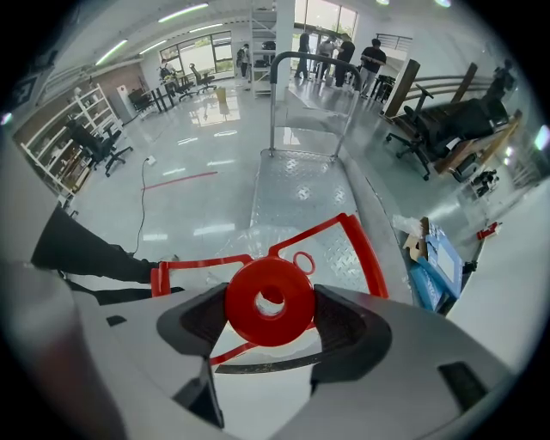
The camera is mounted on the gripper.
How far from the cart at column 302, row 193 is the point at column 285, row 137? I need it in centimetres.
93.3

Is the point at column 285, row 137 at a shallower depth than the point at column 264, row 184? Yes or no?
No.

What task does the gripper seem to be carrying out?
Handling a red ring-shaped object

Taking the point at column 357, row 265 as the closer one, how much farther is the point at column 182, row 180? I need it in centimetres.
47.4

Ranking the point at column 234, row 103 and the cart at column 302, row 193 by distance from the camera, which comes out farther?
point at column 234, row 103

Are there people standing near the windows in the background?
Yes, there are.

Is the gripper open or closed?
The gripper is closed around a red round object.

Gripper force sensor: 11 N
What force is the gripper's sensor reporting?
11 N

